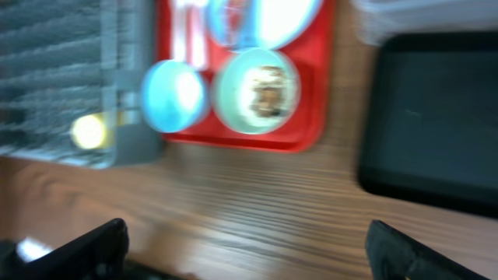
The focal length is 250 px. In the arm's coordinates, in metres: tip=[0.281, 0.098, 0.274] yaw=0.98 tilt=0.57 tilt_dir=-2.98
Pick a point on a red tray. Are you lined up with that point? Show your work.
Red tray: at (308, 50)
Where the gripper would land: (330, 160)
Offset right in the image ≈ -0.031 m
Offset up in the image ≈ 0.156 m
Image right, in the arm's axes = (cos(yaw), sin(yaw)) = (cos(0.98), sin(0.98)) = (0.557, 0.830)
Image up, in the arm's axes = (-sin(yaw), cos(yaw)) = (-0.830, 0.557)
Move = offset right × image right + offset up × image up = -0.031 × (0.557, 0.830) + 0.156 × (-0.830, 0.557) = (-0.147, 0.061) m
Goal = tip + move = (0.281, 0.098) + (-0.147, 0.061) = (0.134, 0.159) m
Length of the move = √((-0.147)² + 0.061²) = 0.159 m
Lined up (within 0.02 m)? 0.159 ≥ 0.02, so no
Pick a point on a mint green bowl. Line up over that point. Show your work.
Mint green bowl: at (232, 101)
Where the gripper would land: (330, 160)
Offset right in the image ≈ -0.146 m
Offset up in the image ≈ 0.088 m
Image right, in the arm's axes = (cos(yaw), sin(yaw)) = (cos(0.98), sin(0.98)) = (0.557, 0.830)
Image up, in the arm's axes = (-sin(yaw), cos(yaw)) = (-0.830, 0.557)
Move = offset right × image right + offset up × image up = -0.146 × (0.557, 0.830) + 0.088 × (-0.830, 0.557) = (-0.154, -0.072) m
Goal = tip + move = (0.281, 0.098) + (-0.154, -0.072) = (0.127, 0.026) m
Length of the move = √((-0.154)² + (-0.072)²) = 0.170 m
Lined up before moving (within 0.02 m)? 0.170 ≥ 0.02, so no
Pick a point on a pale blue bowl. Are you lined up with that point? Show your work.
Pale blue bowl: at (175, 100)
Where the gripper would land: (330, 160)
Offset right in the image ≈ -0.275 m
Offset up in the image ≈ 0.099 m
Image right, in the arm's axes = (cos(yaw), sin(yaw)) = (cos(0.98), sin(0.98)) = (0.557, 0.830)
Image up, in the arm's axes = (-sin(yaw), cos(yaw)) = (-0.830, 0.557)
Move = offset right × image right + offset up × image up = -0.275 × (0.557, 0.830) + 0.099 × (-0.830, 0.557) = (-0.235, -0.173) m
Goal = tip + move = (0.281, 0.098) + (-0.235, -0.173) = (0.046, -0.075) m
Length of the move = √((-0.235)² + (-0.173)²) = 0.292 m
Lined up (within 0.02 m)? 0.292 ≥ 0.02, so no
